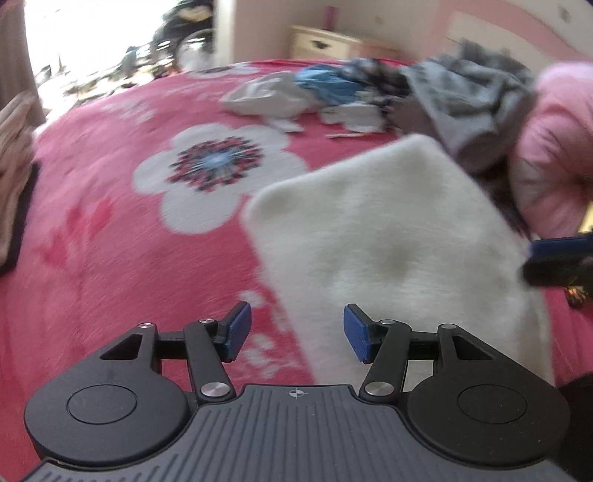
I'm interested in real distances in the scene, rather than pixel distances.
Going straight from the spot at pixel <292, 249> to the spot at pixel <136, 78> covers 2262mm.
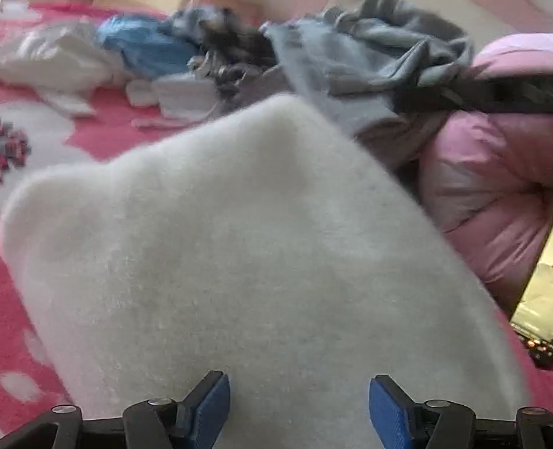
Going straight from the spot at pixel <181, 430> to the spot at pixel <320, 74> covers 433mm.
